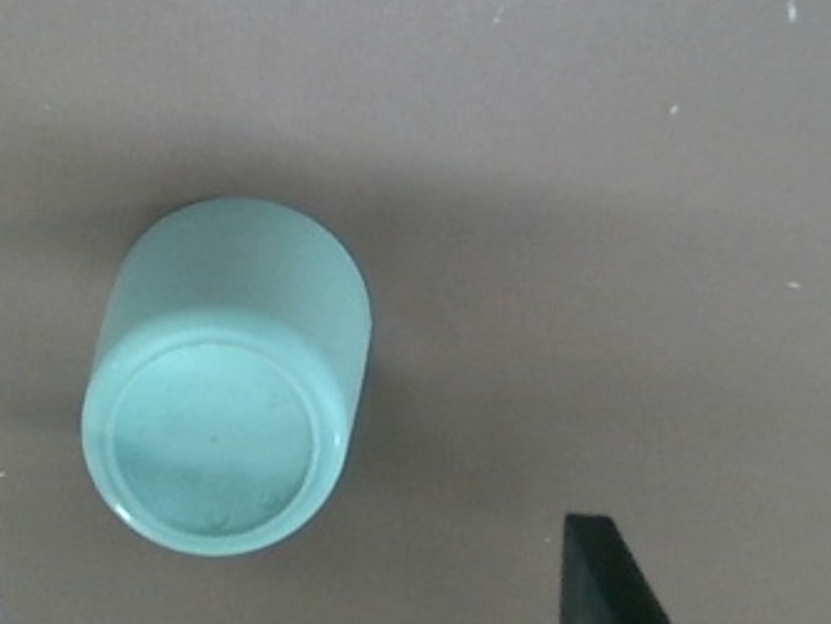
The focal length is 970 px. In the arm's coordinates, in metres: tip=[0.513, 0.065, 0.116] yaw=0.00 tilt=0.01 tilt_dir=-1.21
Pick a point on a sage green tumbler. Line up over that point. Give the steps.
Sage green tumbler: at (235, 330)
Going straight down, the gripper lands at: (296, 449)
Offset right in the picture ≈ -0.012 m
Offset up in the picture ≈ 0.026 m
Picture right, in the arm's axes = (cos(yaw), sin(yaw)) = (cos(0.00), sin(0.00)) = (1.000, 0.000)
Picture up, in the arm's axes = (-sin(yaw), cos(yaw)) = (0.000, 1.000)
Move = offset right * picture right + offset up * picture up = -0.012 * (1.000, 0.000) + 0.026 * (0.000, 1.000) = (-0.012, 0.026) m
Goal = tip + move = (0.513, 0.065) + (-0.012, 0.026) = (0.501, 0.091) m
Length of the move = sqrt((-0.012)^2 + 0.026^2) = 0.029 m
Lined up to begin with (within 0.02 m)? 0.029 >= 0.02, so no
